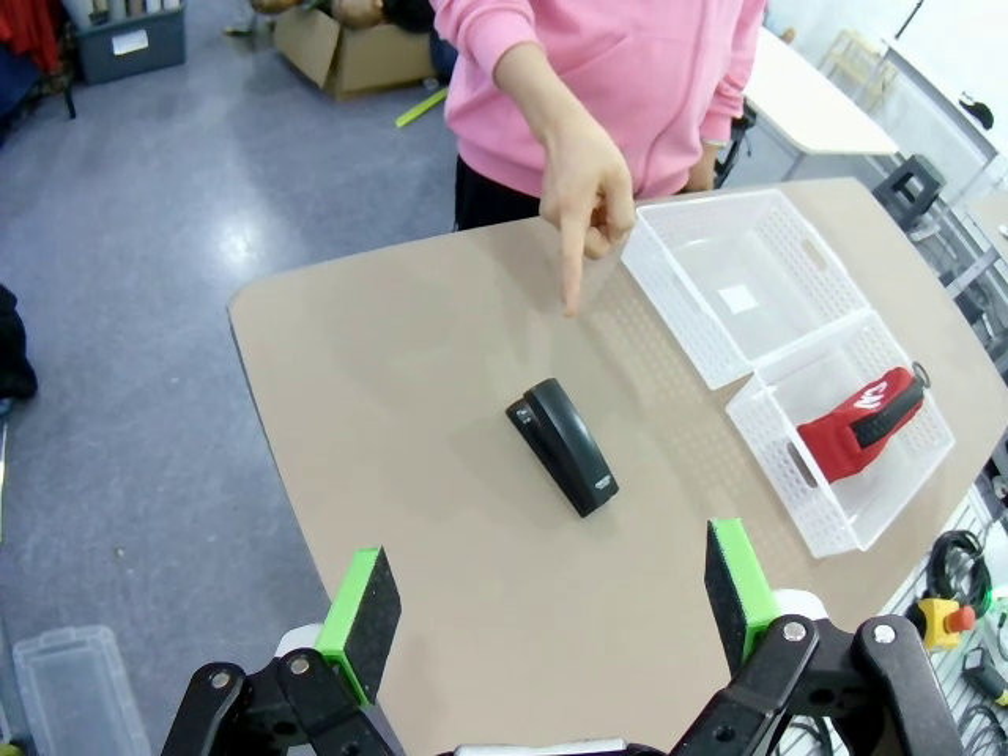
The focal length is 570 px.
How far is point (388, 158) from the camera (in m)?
1.949
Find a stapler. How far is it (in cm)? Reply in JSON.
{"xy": [563, 446], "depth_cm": 46.3}
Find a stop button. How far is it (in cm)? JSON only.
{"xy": [953, 619], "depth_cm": 60.2}
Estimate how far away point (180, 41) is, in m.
1.910
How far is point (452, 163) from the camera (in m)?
2.004
